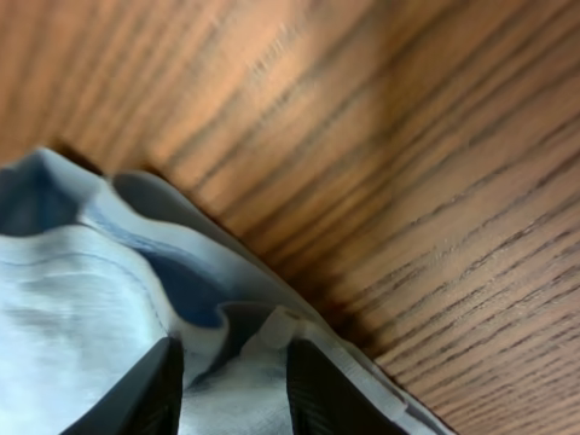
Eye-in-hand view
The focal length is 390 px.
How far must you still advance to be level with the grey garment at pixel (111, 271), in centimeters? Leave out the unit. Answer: 1.4
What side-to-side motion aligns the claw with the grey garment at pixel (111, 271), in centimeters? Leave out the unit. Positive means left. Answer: 3.1
